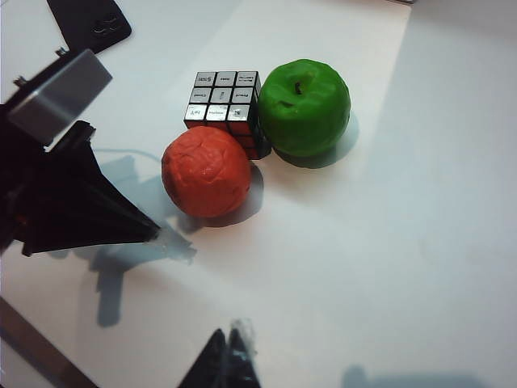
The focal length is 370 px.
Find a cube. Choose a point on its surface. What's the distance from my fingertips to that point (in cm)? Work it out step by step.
Where the fingertips would meet: pixel (228, 335), depth ≈ 9.6 cm
Cube: pixel (223, 103), depth ≈ 31.2 cm
Ahead = object depth − fingertip depth = 31.2 − 9.6 = 21.6 cm
Right of the fingertips ≈ -2.5 cm
Down from the fingertips ≈ -11.3 cm
Total distance = √(ahead² + right² + down²) = √(21.6² + (-2.5)² + (-11.3)²) = 24.5 cm
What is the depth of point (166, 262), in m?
0.315
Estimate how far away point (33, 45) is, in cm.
49.0
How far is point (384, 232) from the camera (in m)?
0.298
